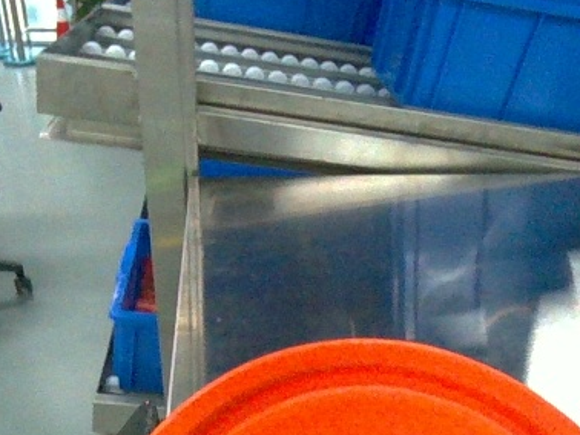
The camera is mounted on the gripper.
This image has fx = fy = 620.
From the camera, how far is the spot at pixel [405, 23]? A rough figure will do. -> approximately 932 mm
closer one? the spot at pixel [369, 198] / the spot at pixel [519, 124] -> the spot at pixel [369, 198]
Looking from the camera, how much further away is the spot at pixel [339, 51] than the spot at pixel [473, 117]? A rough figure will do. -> approximately 387 mm
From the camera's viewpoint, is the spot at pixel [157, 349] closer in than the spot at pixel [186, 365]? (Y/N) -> N
